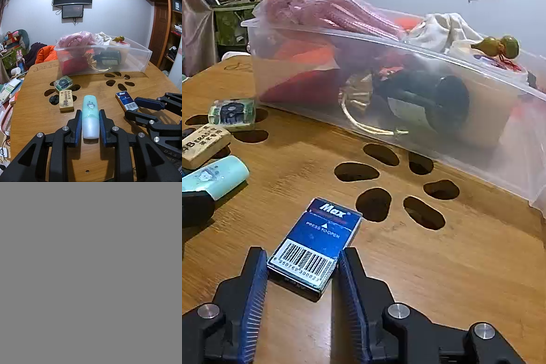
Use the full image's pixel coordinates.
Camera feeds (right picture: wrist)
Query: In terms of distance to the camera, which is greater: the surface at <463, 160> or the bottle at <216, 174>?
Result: The surface at <463, 160>.
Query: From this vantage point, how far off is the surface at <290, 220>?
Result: Roughly 14.5 cm.
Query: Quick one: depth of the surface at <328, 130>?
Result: Roughly 21.3 cm.
